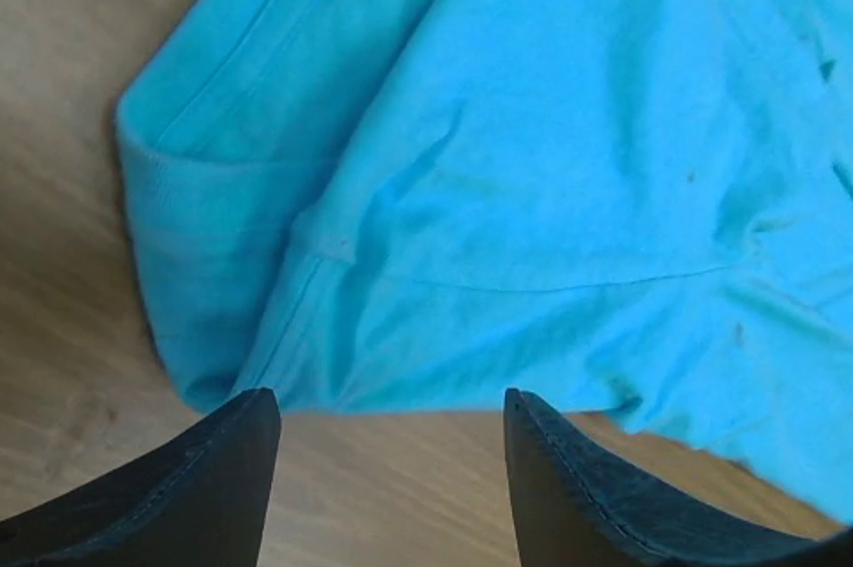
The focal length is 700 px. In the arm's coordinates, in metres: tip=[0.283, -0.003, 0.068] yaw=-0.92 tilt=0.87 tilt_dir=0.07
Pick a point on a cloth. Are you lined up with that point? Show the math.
Cloth: at (629, 154)
Going straight down, the gripper lands at: (296, 359)
Error right in the image ≈ 0.121 m
Error up in the image ≈ 0.058 m
Image right, in the arm's axes = (cos(yaw), sin(yaw)) = (cos(-0.92), sin(-0.92)) = (0.606, -0.796)
Image up, in the arm's axes = (-sin(yaw), cos(yaw)) = (0.796, 0.606)
Move = error right · image right + error up · image up = 0.121 · (0.606, -0.796) + 0.058 · (0.796, 0.606) = (0.119, -0.061) m
Goal = tip + move = (0.283, -0.003) + (0.119, -0.061) = (0.402, -0.064) m
Distance to move = √(0.119² + (-0.061)²) = 0.134 m
Lined up (within 0.02 m)? 0.134 ≥ 0.02, so no
